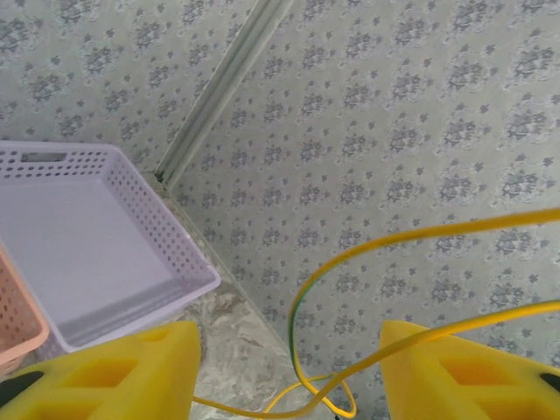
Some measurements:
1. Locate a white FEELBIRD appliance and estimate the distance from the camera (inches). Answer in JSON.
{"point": null, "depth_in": null}
